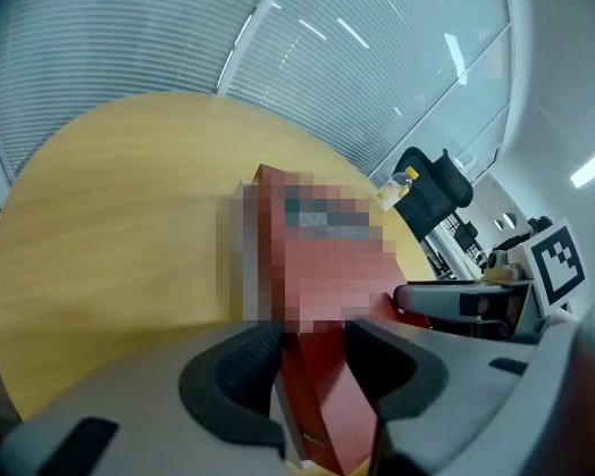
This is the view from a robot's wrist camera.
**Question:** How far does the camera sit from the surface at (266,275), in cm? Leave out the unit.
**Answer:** 11.8

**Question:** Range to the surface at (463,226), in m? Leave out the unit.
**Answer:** 2.182

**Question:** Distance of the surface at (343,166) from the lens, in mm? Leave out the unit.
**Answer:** 625

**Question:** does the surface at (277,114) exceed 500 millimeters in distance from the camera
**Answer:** yes

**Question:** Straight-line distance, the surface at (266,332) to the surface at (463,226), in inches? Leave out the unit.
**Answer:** 139.6

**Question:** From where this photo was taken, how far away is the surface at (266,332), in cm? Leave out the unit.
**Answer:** 7.7

